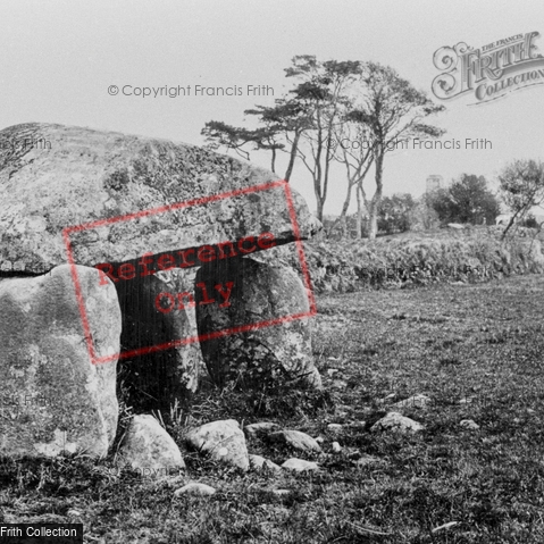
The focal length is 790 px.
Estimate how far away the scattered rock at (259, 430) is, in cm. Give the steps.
Edges: (245, 432), (279, 426)
Physical size ≈ 33.2 cm
Size in pixels = √((279 − 245)² + (432 − 426)²) = 35 px
Distance from the camera = focal length × physical size ÷ size in pixels = 790 × 33.2 ÷ 35 = 749.4 cm
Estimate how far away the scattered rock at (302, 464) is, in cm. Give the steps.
Edges: (282, 463), (319, 468)
Physical size ≈ 30.1 cm
Size in pixels = √((319 − 282)² + (468 − 463)²) = 37 px
Distance from the camera = focal length × physical size ÷ size in pixels = 790 × 30.1 ÷ 37 = 642.7 cm
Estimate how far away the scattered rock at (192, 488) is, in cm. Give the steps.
Edges: (173, 491), (216, 491)
Physical size ≈ 31.0 cm
Size in pixels = 216 − 173 = 43 px
Distance from the camera = focal length × physical size ÷ size in pixels = 790 × 31.0 ÷ 43 = 569.5 cm
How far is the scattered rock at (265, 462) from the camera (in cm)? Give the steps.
Edges: (249, 461), (281, 468)
Physical size ≈ 26.6 cm
Size in pixels = √((281 − 249)² + (468 − 461)²) = 33 px
Distance from the camera = focal length × physical size ÷ size in pixels = 790 × 26.6 ÷ 33 = 636.8 cm
